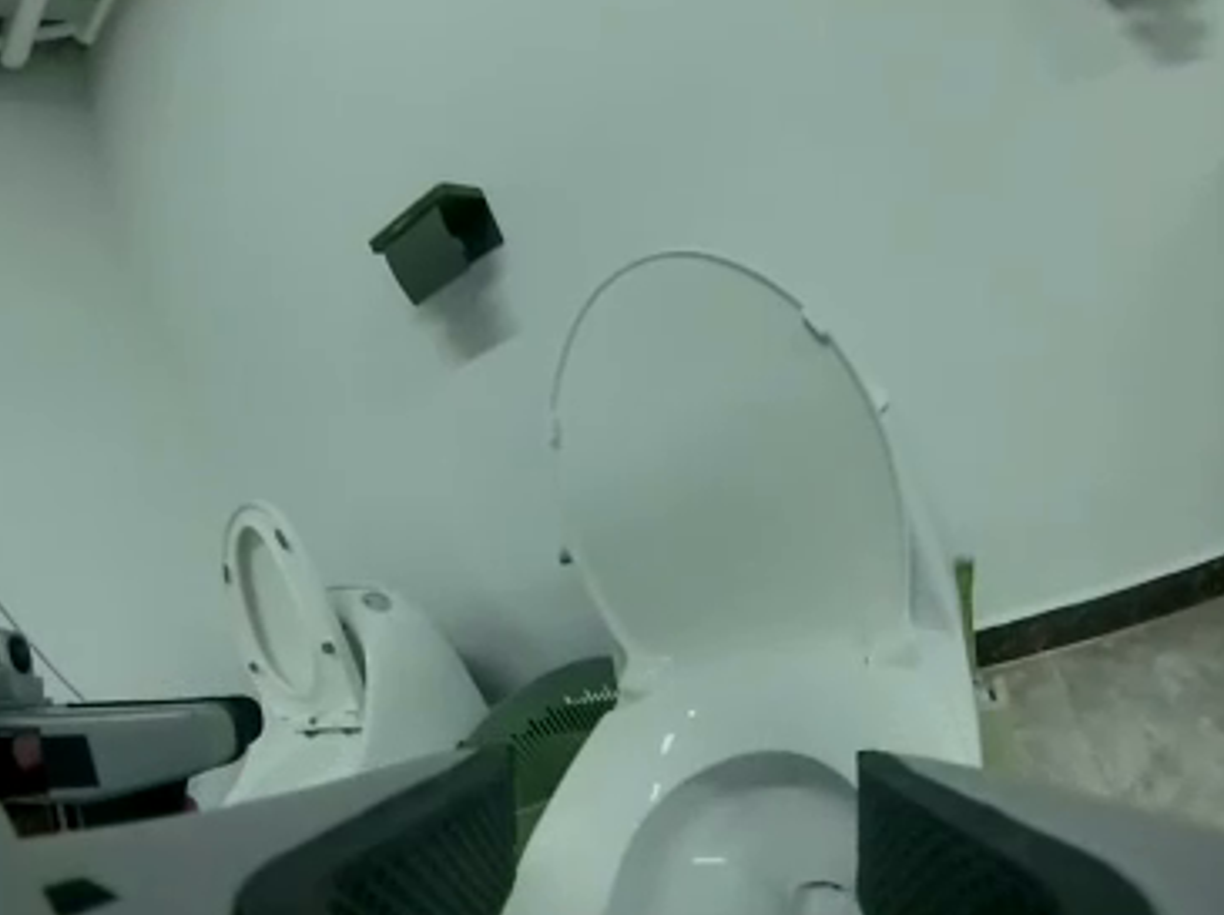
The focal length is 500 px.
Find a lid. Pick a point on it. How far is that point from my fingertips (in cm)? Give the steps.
Where the fingertips would meet: pixel (646, 745), depth ≈ 10.7 cm
Lid: pixel (722, 454), depth ≈ 47.8 cm
Ahead = object depth − fingertip depth = 47.8 − 10.7 = 37.1 cm
Right of the fingertips ≈ 5.0 cm
Down from the fingertips ≈ -10.5 cm
Total distance = √(ahead² + right² + down²) = √(37.1² + 5.0² + (-10.5)²) = 38.9 cm
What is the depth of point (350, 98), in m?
0.680
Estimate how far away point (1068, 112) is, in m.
0.463
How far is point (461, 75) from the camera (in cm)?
63.2
